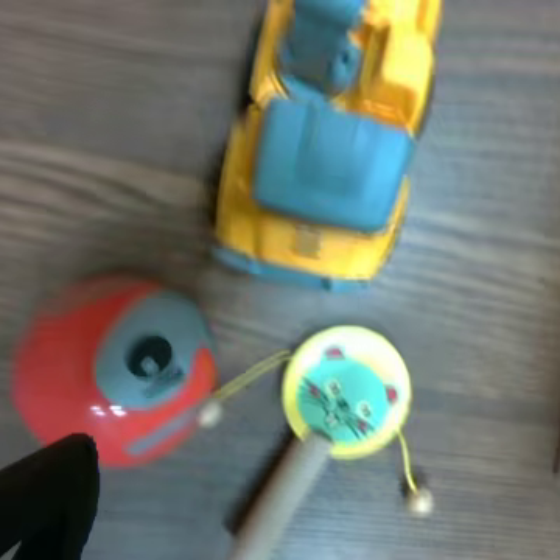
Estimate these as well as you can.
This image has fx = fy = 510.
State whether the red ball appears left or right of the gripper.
Left
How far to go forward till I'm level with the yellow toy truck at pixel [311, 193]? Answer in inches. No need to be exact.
2 inches
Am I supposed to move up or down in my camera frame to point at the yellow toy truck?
Up
